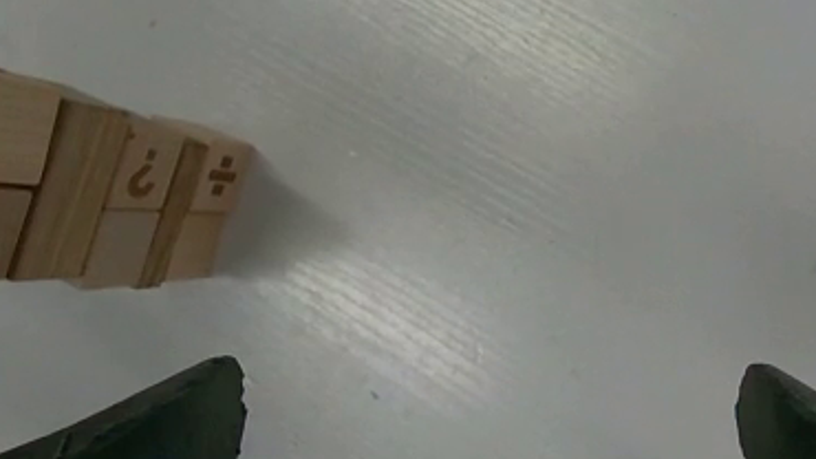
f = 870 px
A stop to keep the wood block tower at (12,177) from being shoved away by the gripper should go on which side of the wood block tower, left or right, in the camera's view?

left

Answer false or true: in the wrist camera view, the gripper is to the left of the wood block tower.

false

